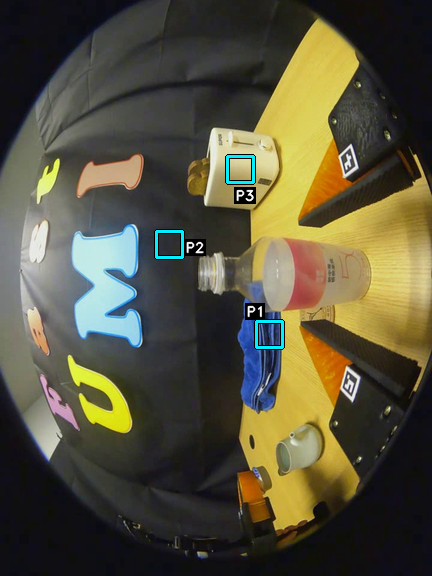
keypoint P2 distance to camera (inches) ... 21.4
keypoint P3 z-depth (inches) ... 13.1
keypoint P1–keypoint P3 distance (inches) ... 13.9
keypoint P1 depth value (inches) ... 15.5
